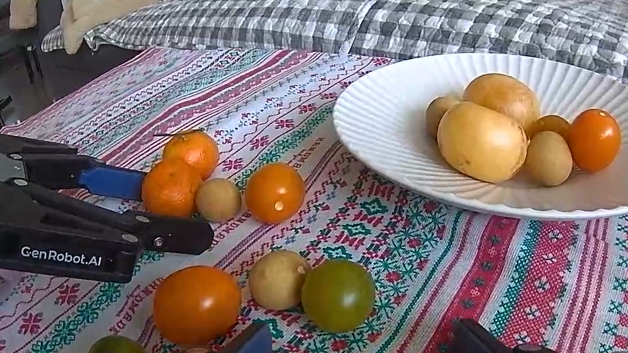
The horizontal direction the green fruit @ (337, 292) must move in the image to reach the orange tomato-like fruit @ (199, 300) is left.
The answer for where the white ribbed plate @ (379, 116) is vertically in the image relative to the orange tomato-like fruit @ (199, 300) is up.
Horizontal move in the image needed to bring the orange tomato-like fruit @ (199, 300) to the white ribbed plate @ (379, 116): right.
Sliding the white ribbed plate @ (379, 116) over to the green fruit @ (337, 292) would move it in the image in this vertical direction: down.
